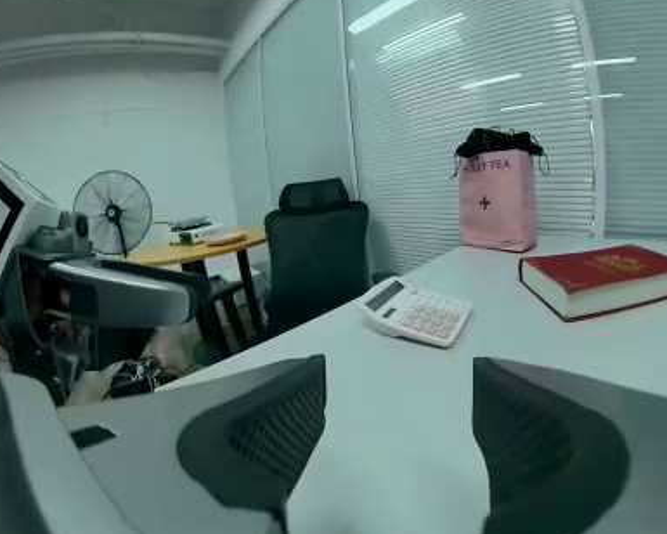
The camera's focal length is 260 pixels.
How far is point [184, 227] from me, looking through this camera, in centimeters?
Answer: 172.5
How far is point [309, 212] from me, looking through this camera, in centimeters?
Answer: 135.1
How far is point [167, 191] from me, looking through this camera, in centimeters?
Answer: 286.7
